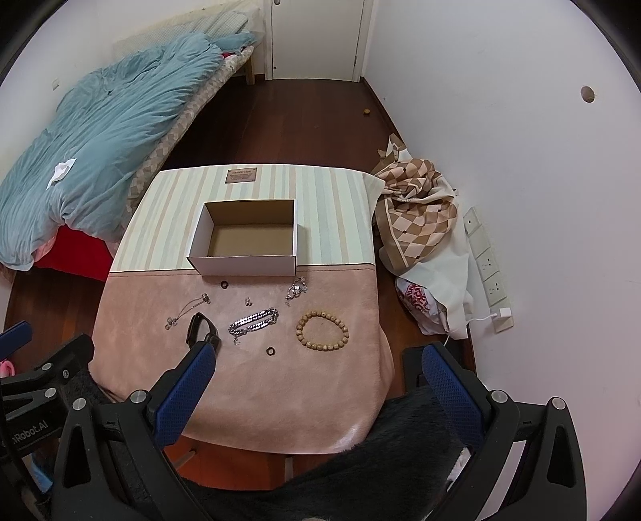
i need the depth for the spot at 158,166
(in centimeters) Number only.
63.7
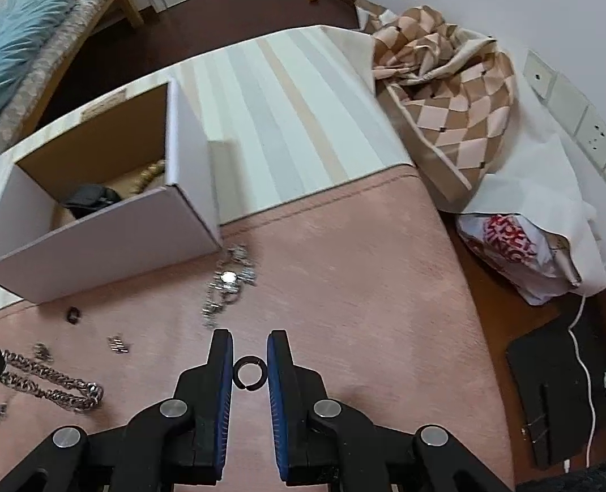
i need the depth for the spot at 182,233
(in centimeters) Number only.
20.3
